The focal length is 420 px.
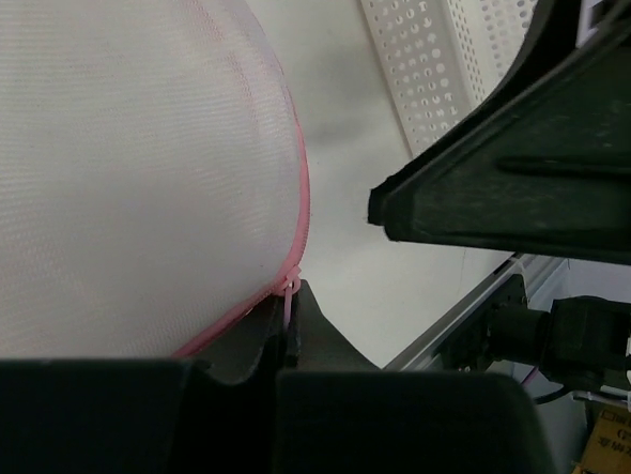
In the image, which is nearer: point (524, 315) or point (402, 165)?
point (402, 165)

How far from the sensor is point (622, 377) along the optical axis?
1.241 ft

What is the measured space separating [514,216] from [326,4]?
0.941 ft

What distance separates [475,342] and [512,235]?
397 mm

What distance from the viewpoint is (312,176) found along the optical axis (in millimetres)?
326

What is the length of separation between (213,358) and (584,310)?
0.45 metres

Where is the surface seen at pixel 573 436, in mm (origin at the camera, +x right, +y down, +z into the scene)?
(444, 342, 720)

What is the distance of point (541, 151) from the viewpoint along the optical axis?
114 millimetres

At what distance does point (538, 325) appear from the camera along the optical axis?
454mm

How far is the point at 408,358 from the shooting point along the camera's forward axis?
40.8cm

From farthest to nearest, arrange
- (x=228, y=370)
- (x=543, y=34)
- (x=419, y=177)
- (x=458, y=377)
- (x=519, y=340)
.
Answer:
1. (x=519, y=340)
2. (x=543, y=34)
3. (x=419, y=177)
4. (x=228, y=370)
5. (x=458, y=377)

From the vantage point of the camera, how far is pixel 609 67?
109 millimetres

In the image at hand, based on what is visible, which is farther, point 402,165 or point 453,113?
point 402,165

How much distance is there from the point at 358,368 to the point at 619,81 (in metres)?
0.10

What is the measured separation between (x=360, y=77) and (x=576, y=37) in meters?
0.22

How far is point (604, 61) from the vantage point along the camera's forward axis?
0.356 ft

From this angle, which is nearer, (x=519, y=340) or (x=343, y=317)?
(x=343, y=317)

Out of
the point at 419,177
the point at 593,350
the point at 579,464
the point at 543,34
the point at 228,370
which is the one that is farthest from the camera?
the point at 579,464

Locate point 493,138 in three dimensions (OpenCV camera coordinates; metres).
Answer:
(0.049, -0.027, 0.115)

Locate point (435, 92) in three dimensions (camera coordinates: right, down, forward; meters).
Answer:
(0.097, -0.117, 0.339)

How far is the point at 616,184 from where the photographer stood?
113 mm

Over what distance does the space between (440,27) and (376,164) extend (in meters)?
0.12

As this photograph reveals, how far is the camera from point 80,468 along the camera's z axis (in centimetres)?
2.9
